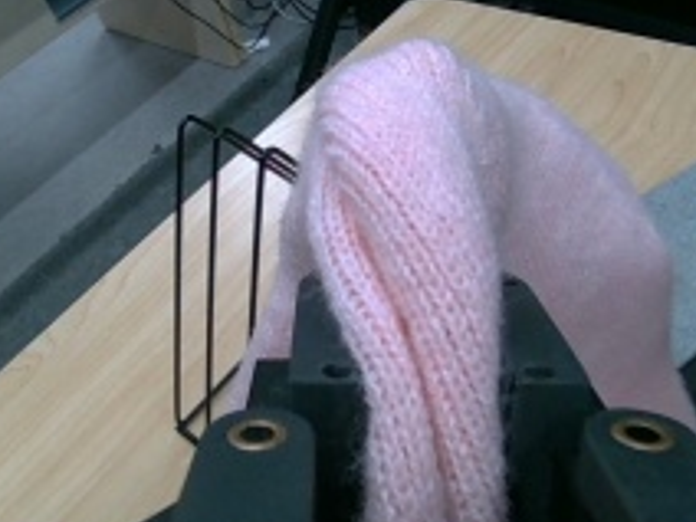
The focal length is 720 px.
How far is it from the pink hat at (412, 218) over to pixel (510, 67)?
568 mm
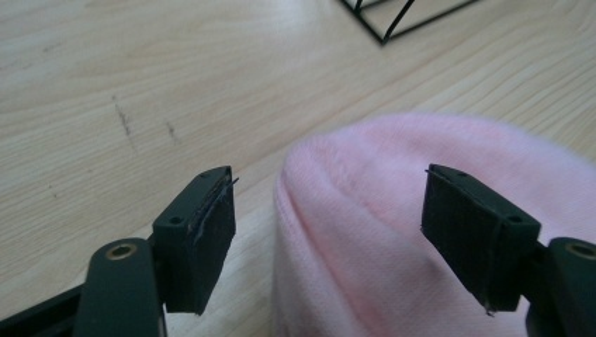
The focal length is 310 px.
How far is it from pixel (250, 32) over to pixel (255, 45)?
12 mm
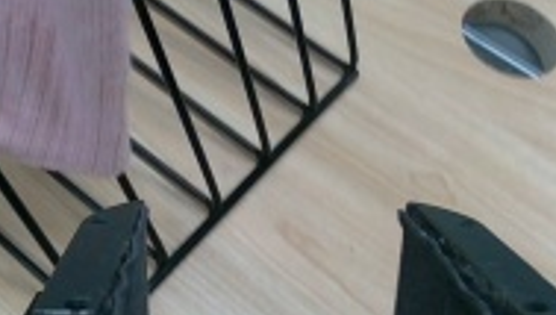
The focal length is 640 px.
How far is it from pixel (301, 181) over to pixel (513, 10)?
156 mm
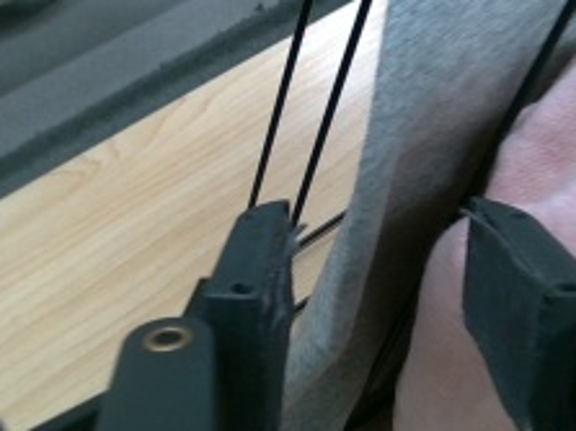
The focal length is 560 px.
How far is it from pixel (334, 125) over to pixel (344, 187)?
51 mm
